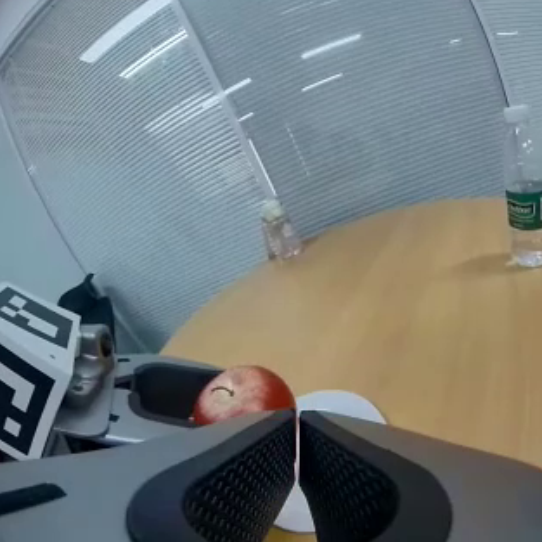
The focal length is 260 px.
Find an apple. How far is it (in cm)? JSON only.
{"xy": [248, 388], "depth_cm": 17.6}
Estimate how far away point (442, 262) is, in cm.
43.5
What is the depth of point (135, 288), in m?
1.16
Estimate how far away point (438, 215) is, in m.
0.61
